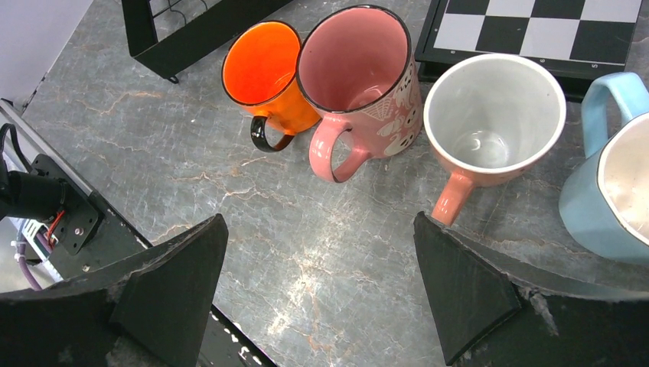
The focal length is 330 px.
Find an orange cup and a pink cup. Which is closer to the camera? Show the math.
Orange cup: at (260, 63), depth ≈ 35.3 cm
Pink cup: at (357, 73), depth ≈ 30.9 cm
Comparison: 30.9 < 35.3
Answer: pink cup
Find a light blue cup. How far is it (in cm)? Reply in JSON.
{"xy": [604, 193], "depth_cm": 17.2}
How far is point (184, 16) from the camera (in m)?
0.466
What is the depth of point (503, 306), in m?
0.075
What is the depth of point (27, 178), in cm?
44.2
